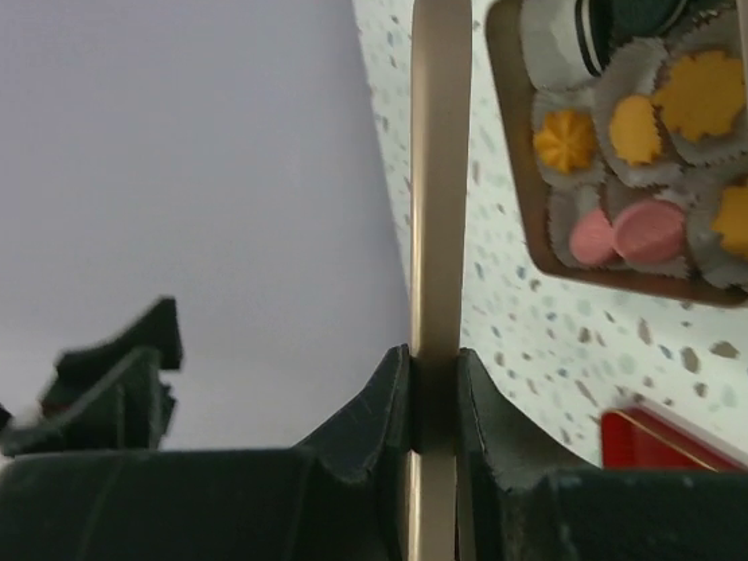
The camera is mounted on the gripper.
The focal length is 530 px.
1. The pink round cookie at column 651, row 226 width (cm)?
Close to 4.0 centimeters.
